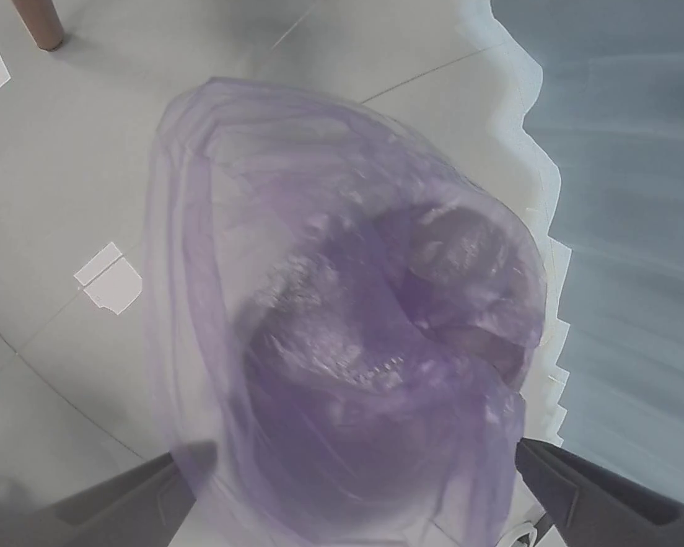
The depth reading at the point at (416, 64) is 37.9 cm.
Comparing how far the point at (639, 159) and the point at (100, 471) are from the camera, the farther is the point at (639, 159).
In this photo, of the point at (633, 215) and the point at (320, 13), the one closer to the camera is the point at (320, 13).
